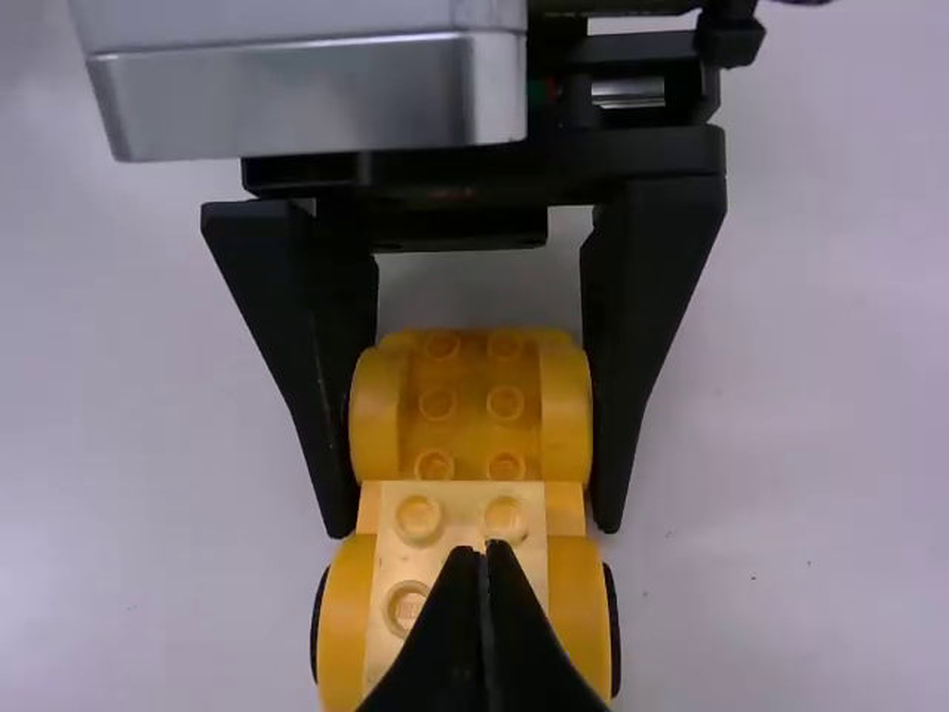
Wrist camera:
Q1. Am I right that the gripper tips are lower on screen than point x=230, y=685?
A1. No.

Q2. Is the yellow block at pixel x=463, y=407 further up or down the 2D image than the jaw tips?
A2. Up.

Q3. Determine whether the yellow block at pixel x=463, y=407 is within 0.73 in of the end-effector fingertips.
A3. No.

